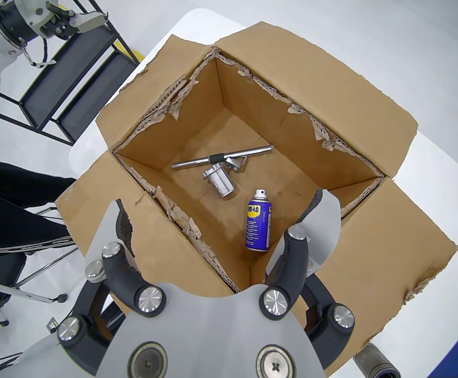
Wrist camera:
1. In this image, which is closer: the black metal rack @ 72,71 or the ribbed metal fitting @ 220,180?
The ribbed metal fitting.
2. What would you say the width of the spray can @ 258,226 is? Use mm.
45 mm.
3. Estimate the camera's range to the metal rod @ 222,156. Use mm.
375 mm.
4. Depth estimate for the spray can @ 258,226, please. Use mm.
313 mm.
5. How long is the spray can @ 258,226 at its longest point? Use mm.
115 mm.
